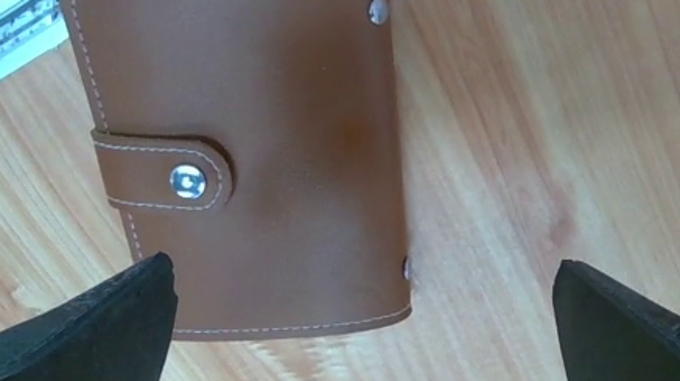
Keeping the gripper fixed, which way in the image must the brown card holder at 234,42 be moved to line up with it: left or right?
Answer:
right
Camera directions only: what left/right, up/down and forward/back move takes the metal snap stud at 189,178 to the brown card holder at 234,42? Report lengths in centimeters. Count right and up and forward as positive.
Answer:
(1.4, 3.3, -1.1)
